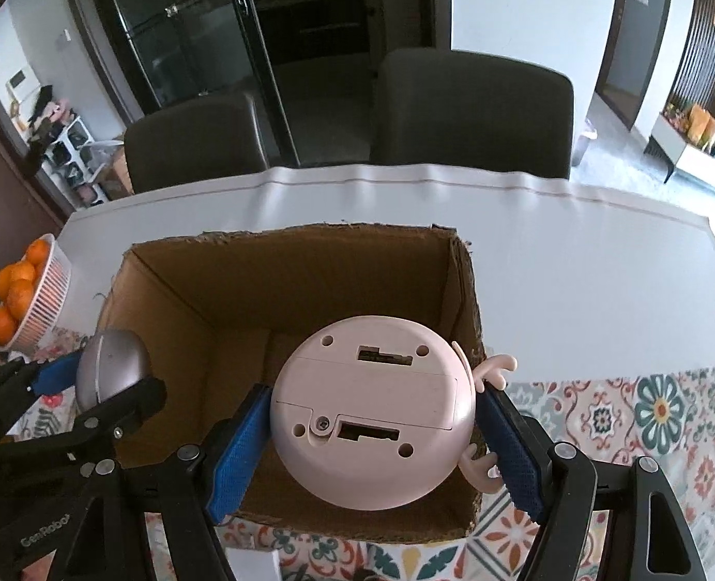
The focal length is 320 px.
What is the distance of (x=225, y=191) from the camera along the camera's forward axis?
1.505ft

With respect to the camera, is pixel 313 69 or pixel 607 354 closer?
pixel 607 354

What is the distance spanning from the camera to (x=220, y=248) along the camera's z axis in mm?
183

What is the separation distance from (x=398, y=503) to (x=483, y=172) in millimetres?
428

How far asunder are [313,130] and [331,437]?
2.04 meters

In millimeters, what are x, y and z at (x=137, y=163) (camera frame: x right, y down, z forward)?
(-476, -276, 525)

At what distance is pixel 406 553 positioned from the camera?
0.20 m

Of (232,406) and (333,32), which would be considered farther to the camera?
(333,32)

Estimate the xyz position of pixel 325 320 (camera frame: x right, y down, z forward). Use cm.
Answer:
(-2.6, 2.4, 25.6)

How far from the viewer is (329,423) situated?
92mm

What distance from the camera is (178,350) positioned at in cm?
25.3

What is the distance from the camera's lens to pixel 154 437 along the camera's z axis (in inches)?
8.05

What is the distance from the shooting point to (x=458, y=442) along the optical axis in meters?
0.09

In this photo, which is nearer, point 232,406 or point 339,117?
point 232,406

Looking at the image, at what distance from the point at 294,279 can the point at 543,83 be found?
1.826 ft

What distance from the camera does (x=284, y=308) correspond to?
246 millimetres

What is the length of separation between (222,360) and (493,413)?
0.28 m
